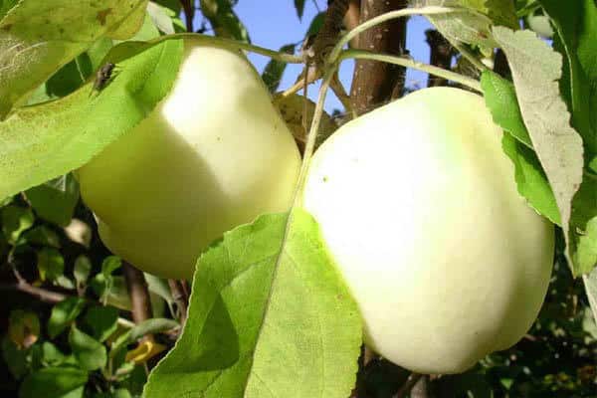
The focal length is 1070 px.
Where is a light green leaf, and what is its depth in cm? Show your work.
Position in the image: (545, 116)
Endpoints: (521, 31), (579, 270)
Span in the image = √((579 − 521)² + (270 − 31)²) = 246 px
Physical span ≈ 6.5 cm
Depth = focal length × physical span / span in the image = 1070 × 6.5 / 246 = 28.3 cm
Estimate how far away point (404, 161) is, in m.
0.307
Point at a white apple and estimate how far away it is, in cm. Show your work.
Position in the image: (431, 231)
Endpoints: (385, 105), (479, 358)
Span in the image = √((479 − 385)² + (358 − 105)²) = 270 px
Physical span ≈ 7.8 cm
Depth = focal length × physical span / span in the image = 1070 × 7.8 / 270 = 30.9 cm
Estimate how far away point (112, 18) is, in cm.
31.8
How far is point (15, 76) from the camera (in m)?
0.307
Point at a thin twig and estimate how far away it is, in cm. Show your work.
Position in the image: (414, 66)
Endpoints: (344, 51), (480, 84)
Span in the image = √((480 − 344)² + (84 − 51)²) = 140 px
Physical span ≈ 4.3 cm
Depth = focal length × physical span / span in the image = 1070 × 4.3 / 140 = 32.9 cm
